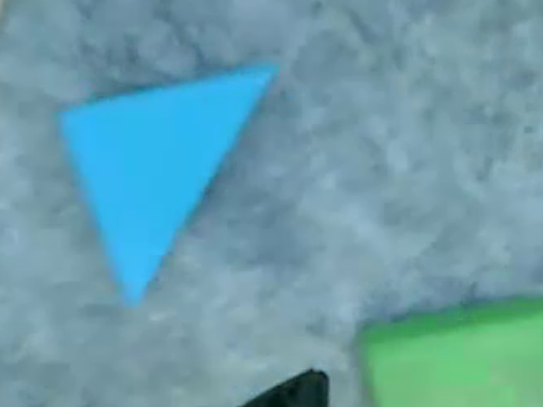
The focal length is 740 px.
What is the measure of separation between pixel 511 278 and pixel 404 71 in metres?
0.041

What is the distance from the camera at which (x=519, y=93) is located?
0.116 meters

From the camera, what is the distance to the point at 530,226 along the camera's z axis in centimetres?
12.2

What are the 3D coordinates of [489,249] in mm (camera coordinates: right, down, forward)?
(38, 8, 125)

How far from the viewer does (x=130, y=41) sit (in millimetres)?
125

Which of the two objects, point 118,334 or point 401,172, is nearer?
point 401,172

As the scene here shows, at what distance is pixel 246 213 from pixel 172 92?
0.97 inches

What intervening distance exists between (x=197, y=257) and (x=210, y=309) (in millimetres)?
11

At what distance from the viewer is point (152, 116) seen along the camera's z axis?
120 millimetres

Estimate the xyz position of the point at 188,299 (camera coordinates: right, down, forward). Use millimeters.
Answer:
(-15, 18, 139)

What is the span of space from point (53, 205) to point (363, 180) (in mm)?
55

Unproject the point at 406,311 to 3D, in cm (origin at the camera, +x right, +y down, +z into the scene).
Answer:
(2.4, 2.0, 13.2)

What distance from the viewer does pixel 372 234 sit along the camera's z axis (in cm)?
12.8

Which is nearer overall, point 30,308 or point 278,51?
point 278,51

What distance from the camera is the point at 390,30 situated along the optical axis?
11.7 cm

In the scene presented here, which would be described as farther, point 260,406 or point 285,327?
point 285,327

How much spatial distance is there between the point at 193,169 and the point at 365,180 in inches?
1.12

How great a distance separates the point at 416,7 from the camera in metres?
0.115

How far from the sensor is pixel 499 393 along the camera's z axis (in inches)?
4.88

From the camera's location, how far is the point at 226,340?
5.52 inches
